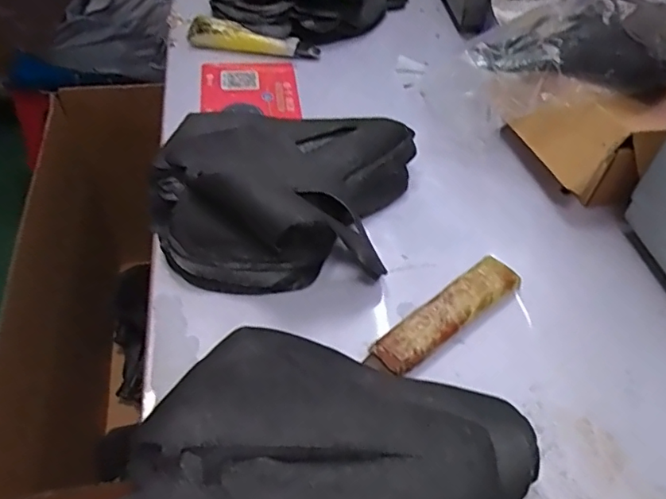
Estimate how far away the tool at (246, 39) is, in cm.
72.9
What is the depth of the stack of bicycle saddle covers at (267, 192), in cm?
51.3
